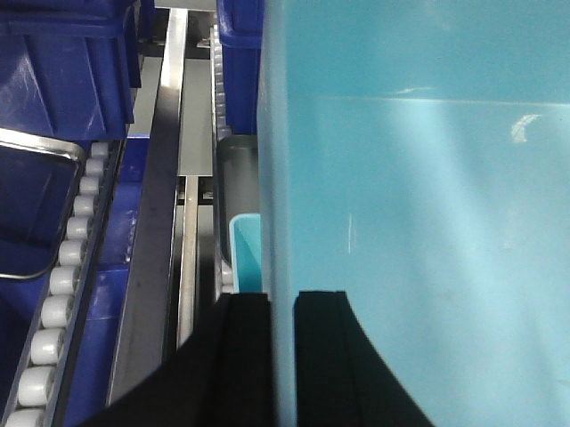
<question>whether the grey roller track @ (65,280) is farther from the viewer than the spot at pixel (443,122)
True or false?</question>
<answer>True.</answer>
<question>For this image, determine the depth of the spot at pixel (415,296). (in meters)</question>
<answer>0.203 m.</answer>
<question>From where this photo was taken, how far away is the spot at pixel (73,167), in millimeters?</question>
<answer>584 mm.</answer>
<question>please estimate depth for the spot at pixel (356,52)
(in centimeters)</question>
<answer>21.6 cm.</answer>
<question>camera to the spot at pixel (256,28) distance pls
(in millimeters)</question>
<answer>527 mm.</answer>
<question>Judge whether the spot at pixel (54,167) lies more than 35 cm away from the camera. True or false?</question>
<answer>True.</answer>
